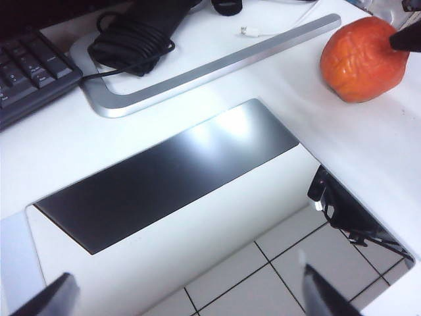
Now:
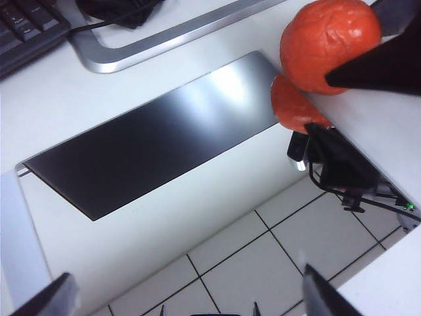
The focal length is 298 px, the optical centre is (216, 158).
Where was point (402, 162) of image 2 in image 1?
[396, 204]
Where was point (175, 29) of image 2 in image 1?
[180, 78]
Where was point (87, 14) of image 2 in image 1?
[98, 62]
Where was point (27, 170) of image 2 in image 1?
[36, 209]
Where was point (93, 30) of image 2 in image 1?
[103, 78]
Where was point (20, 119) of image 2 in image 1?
[31, 160]
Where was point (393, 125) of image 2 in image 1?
[385, 168]
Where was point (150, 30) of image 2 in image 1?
[158, 78]
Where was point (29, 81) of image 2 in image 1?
[42, 124]
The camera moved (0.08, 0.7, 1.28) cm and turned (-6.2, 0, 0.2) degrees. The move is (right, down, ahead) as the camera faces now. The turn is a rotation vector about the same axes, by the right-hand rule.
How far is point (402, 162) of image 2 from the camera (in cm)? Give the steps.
In image 1: (396, 204)
Lens distortion: small
Without the rotation = (396, 204) rotated by (6.2, 0, -0.2) degrees = (394, 171)
Parallax in y = 171 - 162 = 9 px, too small to triangulate
Depth: about 22.9 cm
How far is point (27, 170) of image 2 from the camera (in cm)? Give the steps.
In image 1: (36, 209)
Lens distortion: small
Without the rotation = (36, 209) rotated by (6.2, 0, -0.2) degrees = (38, 177)
Parallax in x = 38 - 27 = 11 px
Pixels from centre = 38 - 216 = -178 px
Depth = (focal length * move right - pixels from centre * move ahead) / parallax = (298 * 0.08 - (-178) * 1.28) / 11 = (23.84 - (-227.84)) / 11 = 251.68 / 11 = 22.9 cm
